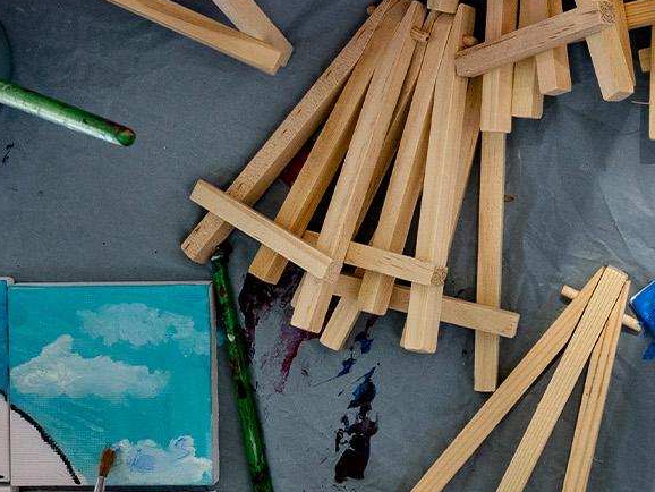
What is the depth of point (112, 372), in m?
0.56
